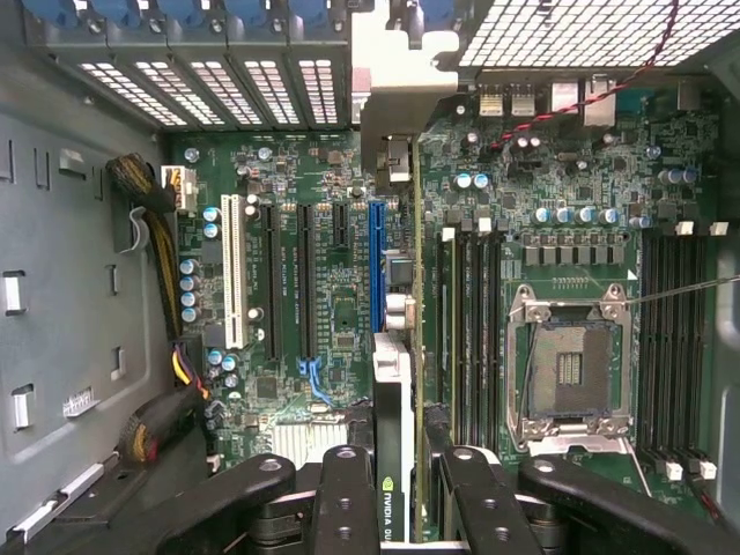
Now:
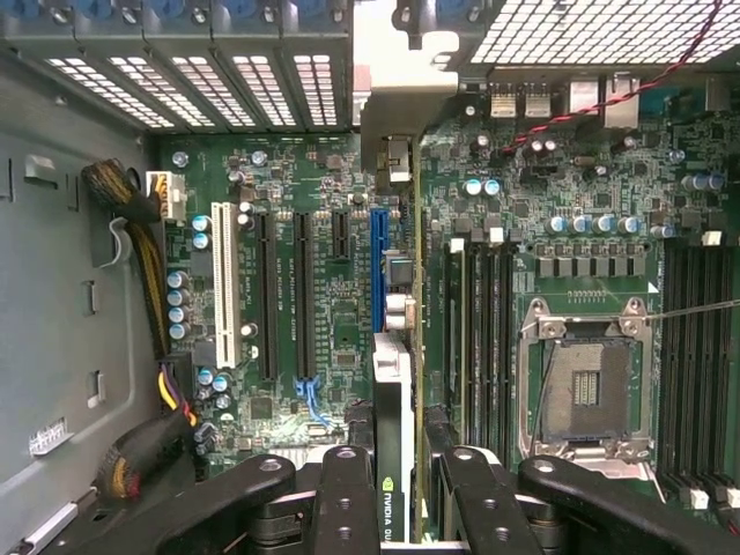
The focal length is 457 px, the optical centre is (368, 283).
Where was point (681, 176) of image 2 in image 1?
[658, 170]
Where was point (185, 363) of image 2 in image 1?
[196, 344]
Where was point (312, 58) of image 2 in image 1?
[315, 63]
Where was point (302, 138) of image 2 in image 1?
[305, 135]
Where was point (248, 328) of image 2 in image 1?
[254, 312]
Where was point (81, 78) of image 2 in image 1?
[108, 80]
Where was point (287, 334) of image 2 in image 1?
[291, 318]
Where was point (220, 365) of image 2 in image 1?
[229, 346]
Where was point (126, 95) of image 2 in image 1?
[146, 96]
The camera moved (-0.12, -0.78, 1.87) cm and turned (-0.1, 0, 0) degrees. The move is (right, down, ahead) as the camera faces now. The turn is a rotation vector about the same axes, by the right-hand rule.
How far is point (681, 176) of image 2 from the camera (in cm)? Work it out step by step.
In image 1: (658, 170)
Lens distortion: small
Without the rotation = (658, 170) rotated by (0.1, 0, 0) degrees = (658, 169)
Disparity in x = 658 - 681 = -23 px
Pixels from centre = 658 - 368 = 290 px
Depth = (focal length * move right - pixels from centre * move ahead) / disparity = (457 * (-0.12) - 290 * 1.87) / (-23) = (-54.84 - 542.3) / (-23) = -597.14 / (-23) = 26.0 cm
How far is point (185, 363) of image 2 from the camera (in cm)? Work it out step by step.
In image 1: (196, 344)
Lens distortion: small
Without the rotation = (196, 344) rotated by (0.1, 0, 0) degrees = (196, 343)
Disparity in y = 343 - 363 = -20 px
Pixels from centre = 343 - 283 = 60 px
Depth = (focal length * move down - pixels from centre * move ahead) / disparity = (457 * (-0.78) - 60 * 1.87) / (-20) = (-356.46 - 112.2) / (-20) = -468.66 / (-20) = 23.4 cm
